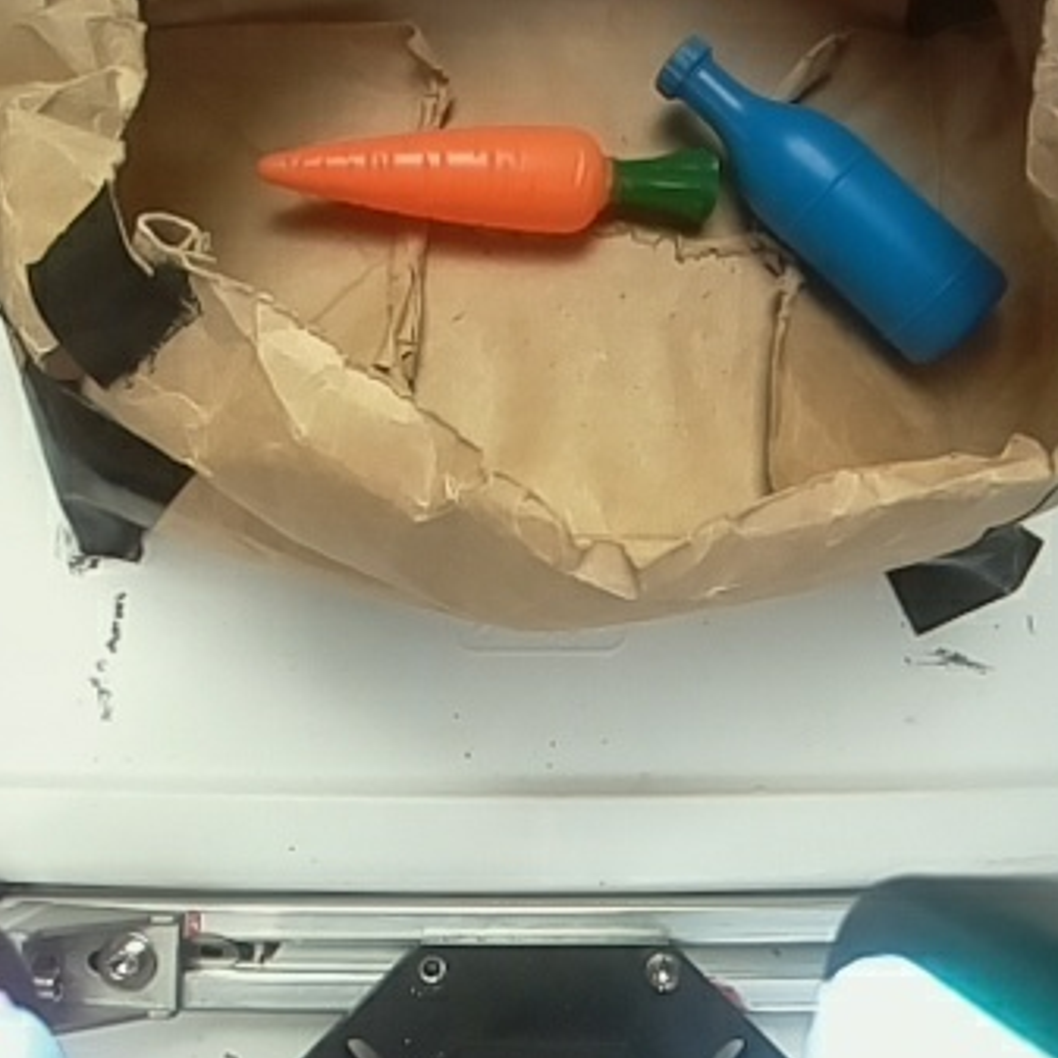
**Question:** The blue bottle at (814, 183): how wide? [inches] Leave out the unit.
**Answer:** 1.2

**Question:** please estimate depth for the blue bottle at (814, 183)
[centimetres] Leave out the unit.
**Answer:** 27.2

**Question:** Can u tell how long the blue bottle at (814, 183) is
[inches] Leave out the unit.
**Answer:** 4.3

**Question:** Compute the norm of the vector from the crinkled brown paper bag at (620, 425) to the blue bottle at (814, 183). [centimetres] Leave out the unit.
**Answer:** 8.2

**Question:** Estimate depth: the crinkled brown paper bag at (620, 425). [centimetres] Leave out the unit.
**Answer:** 29.7

